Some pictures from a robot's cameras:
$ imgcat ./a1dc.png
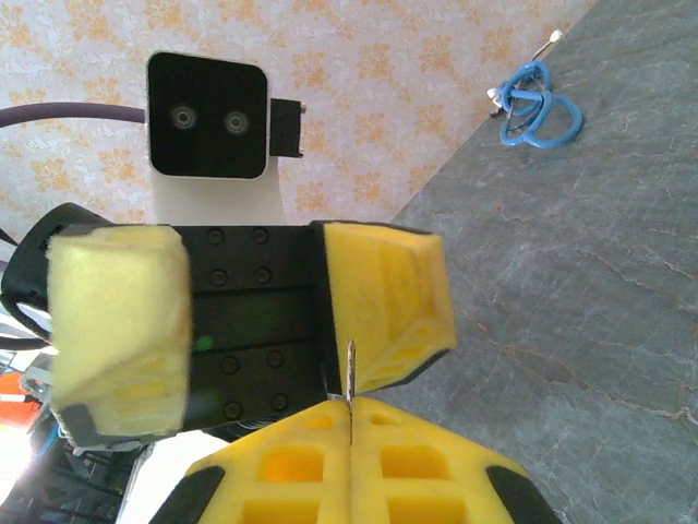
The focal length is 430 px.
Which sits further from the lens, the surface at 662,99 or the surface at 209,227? the surface at 662,99
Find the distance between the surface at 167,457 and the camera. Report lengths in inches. 30.3 inches
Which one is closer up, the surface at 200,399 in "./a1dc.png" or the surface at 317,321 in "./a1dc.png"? the surface at 200,399 in "./a1dc.png"
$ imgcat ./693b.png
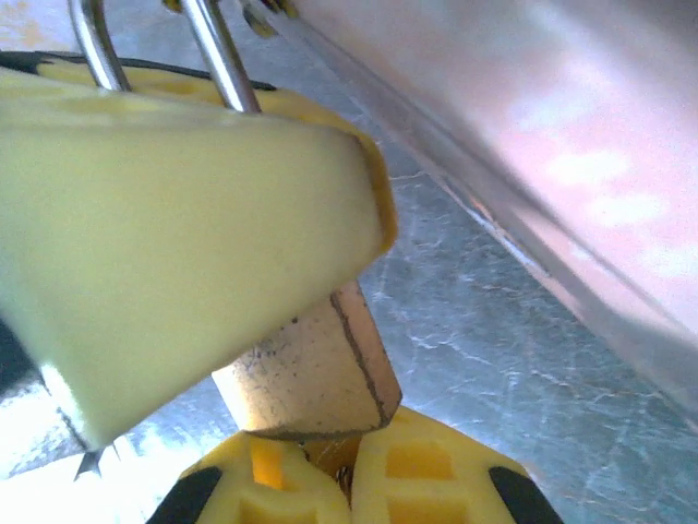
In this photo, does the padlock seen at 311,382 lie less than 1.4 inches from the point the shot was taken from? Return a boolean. false
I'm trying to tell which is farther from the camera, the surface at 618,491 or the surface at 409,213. the surface at 409,213
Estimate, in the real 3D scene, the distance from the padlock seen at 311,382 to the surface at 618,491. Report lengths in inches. 4.6 inches
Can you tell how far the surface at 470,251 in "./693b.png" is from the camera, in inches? 6.3 inches
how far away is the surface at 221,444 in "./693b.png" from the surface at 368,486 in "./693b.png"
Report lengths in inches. 1.0 inches
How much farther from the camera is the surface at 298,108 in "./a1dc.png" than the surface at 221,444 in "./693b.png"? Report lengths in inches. 3.9 inches
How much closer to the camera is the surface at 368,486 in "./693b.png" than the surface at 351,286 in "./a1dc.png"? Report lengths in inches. 2.8 inches
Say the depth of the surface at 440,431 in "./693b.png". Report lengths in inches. 2.9 inches
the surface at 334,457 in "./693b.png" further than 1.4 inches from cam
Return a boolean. true
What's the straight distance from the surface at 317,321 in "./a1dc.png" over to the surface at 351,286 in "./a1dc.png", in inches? 1.4 inches
